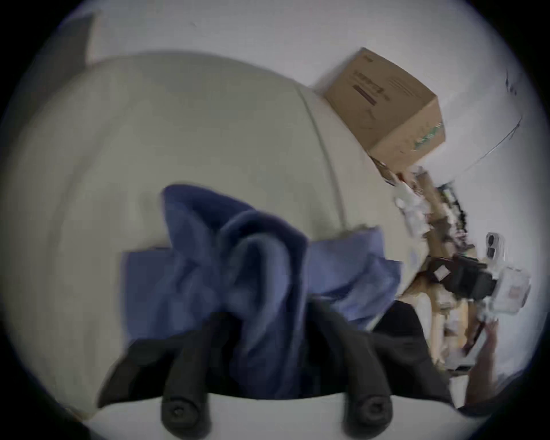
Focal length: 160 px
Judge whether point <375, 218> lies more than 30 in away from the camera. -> no
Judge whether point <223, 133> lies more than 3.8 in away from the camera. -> yes
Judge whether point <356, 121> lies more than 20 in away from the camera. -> yes
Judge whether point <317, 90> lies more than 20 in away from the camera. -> yes
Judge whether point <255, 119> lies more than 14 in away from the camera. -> no
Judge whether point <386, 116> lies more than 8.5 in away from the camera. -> yes
